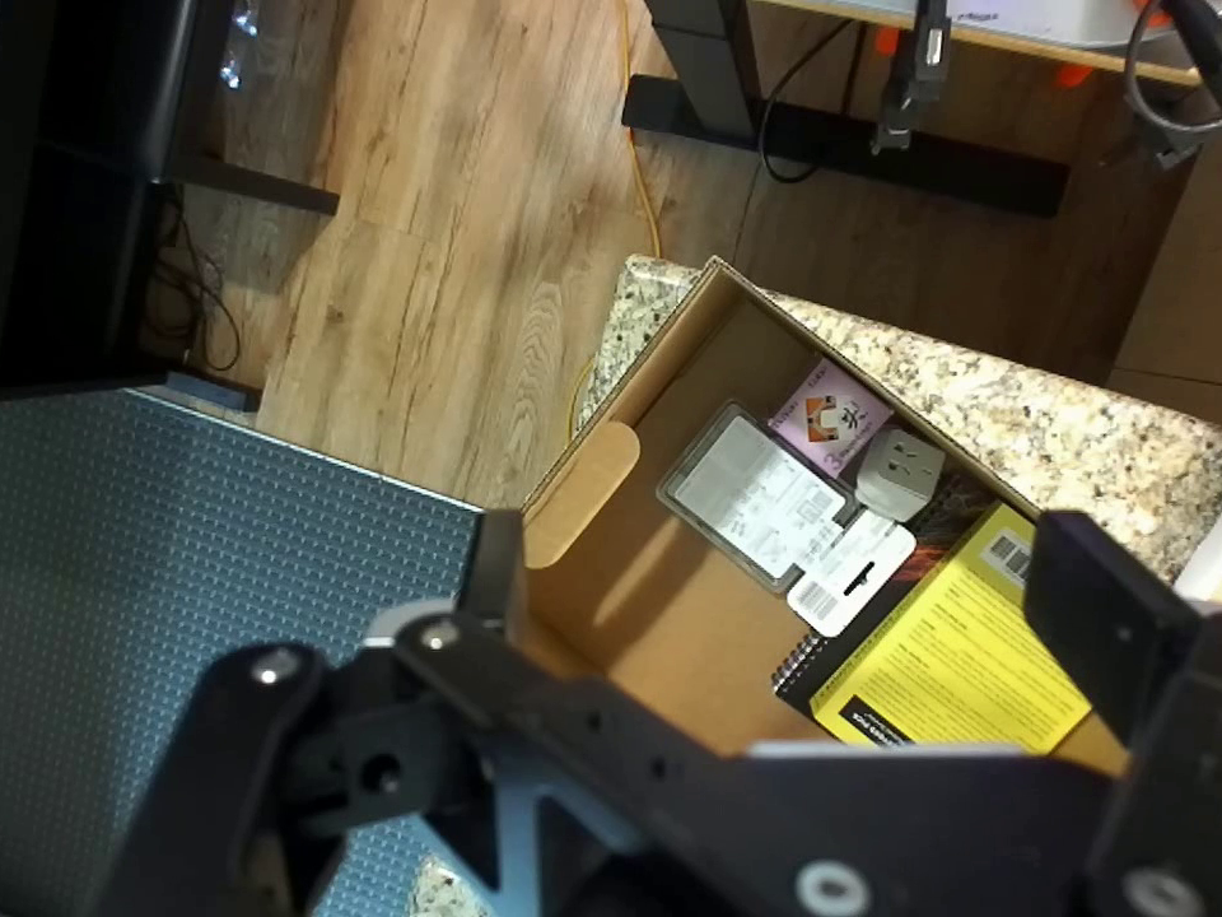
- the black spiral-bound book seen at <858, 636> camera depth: 699 mm
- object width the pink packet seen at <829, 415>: 61 mm
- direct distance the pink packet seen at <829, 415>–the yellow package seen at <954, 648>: 194 mm
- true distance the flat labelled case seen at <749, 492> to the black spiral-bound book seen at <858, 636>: 135 mm
